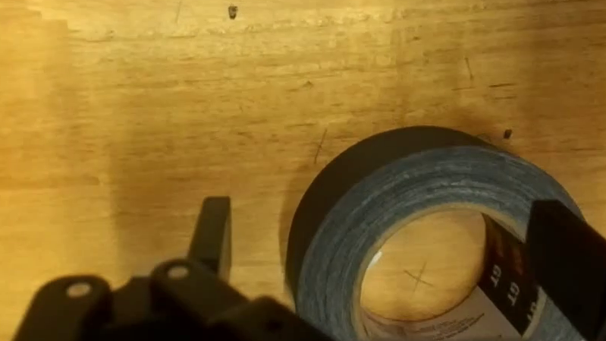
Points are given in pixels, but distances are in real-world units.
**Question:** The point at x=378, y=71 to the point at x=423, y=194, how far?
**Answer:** approx. 6.6 cm

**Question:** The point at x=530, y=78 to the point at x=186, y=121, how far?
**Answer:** approx. 16.2 cm

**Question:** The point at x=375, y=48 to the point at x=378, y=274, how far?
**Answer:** approx. 11.2 cm

